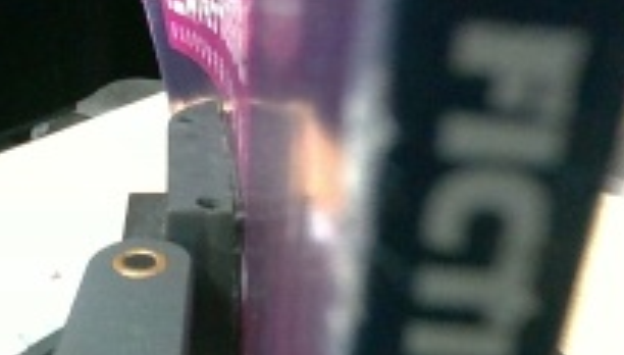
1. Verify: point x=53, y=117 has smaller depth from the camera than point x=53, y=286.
no
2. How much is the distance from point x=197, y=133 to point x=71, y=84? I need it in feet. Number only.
5.4
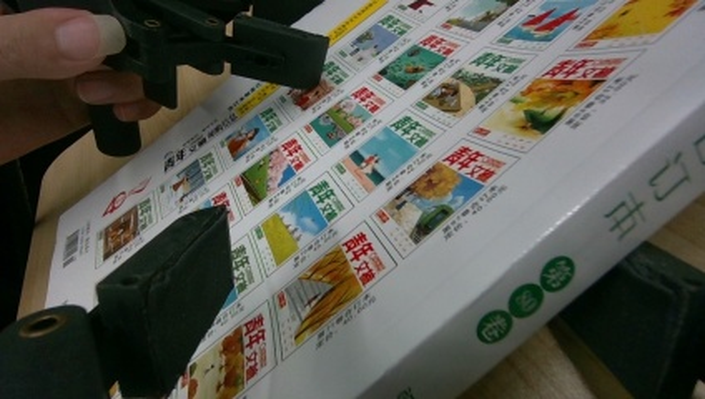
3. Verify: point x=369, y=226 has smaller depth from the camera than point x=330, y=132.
yes
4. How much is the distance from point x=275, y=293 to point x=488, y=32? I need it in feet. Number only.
0.4
